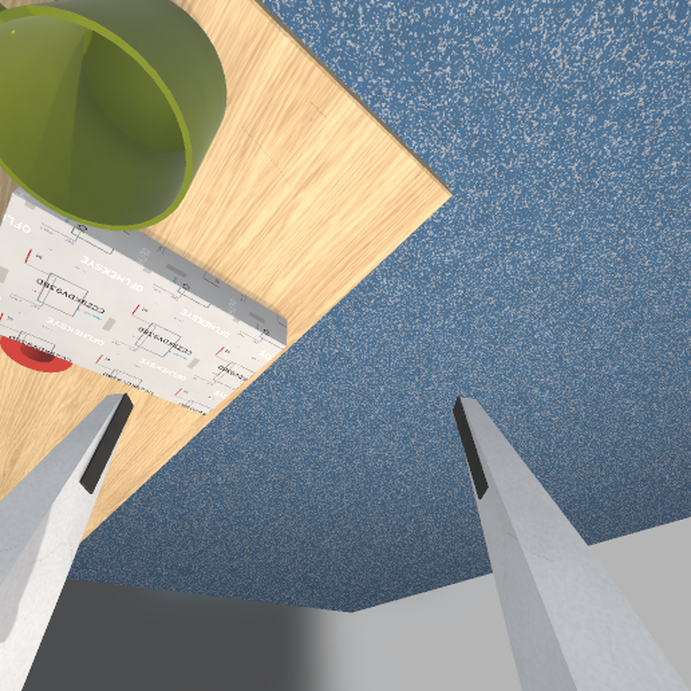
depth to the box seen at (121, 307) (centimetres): 33
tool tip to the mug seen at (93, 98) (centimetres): 26
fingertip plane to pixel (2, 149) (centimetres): 11
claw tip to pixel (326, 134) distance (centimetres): 23
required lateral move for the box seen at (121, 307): left
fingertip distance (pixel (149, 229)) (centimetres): 27
